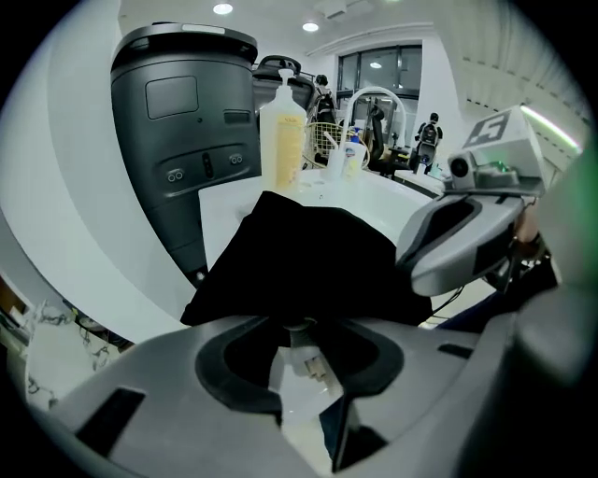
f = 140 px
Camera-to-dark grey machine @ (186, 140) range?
approximately 315 millimeters
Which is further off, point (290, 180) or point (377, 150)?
point (377, 150)
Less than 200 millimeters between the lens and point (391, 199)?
no
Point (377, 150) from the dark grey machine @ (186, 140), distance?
approximately 1871 millimeters
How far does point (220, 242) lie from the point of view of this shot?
approximately 204 millimeters
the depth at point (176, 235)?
approximately 428 millimeters
